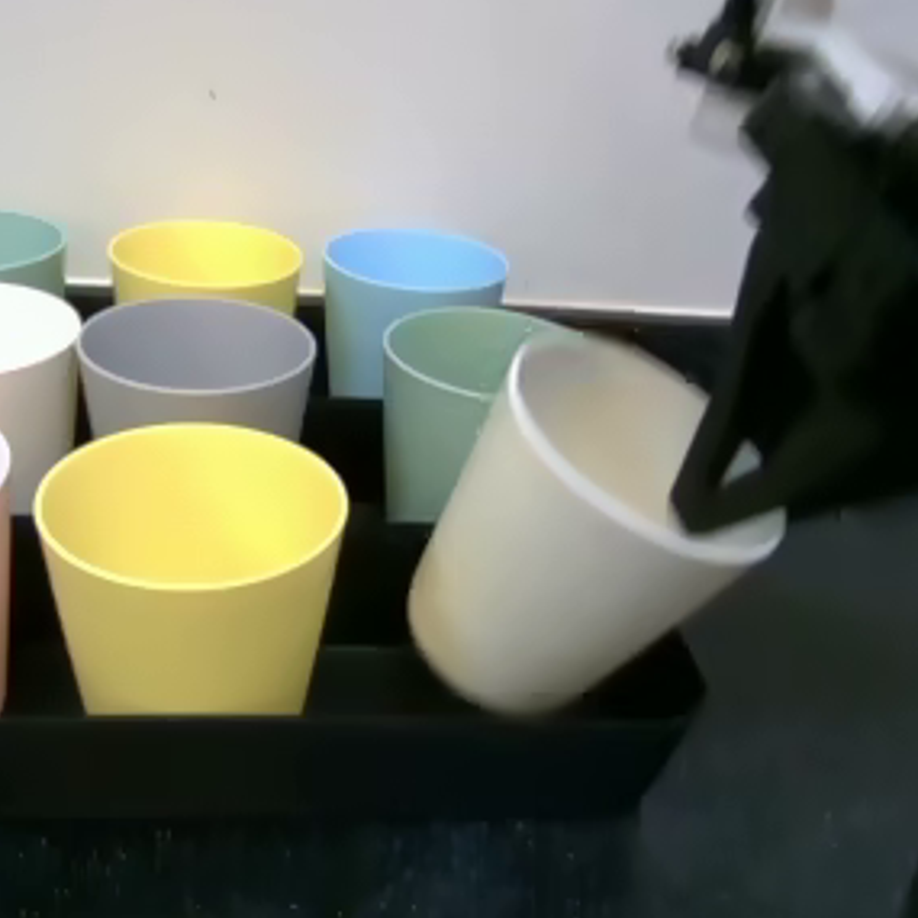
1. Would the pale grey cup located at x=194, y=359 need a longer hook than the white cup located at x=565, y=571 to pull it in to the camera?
yes
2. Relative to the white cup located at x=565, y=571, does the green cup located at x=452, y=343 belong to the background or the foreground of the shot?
the background
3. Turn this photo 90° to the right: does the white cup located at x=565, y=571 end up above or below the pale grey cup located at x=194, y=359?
below
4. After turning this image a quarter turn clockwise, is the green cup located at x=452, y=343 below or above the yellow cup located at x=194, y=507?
below
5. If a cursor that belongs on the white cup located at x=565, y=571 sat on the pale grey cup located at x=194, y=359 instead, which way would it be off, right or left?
left
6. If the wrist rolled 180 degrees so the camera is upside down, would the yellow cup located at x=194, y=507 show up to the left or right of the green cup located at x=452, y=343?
right
